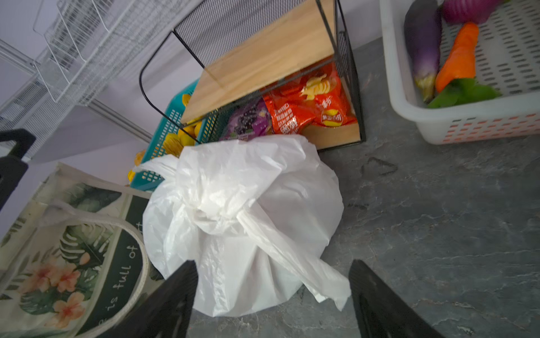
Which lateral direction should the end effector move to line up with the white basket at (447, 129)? Right
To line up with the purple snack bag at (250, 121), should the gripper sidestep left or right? Left
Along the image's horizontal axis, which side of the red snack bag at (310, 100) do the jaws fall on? Left
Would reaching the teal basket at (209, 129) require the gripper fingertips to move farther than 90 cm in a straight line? No
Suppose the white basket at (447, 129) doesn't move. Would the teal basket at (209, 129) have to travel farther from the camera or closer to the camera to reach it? Closer
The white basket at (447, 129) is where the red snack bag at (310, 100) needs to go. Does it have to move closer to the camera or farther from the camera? Closer
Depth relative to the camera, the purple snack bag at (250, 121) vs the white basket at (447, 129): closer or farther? Farther
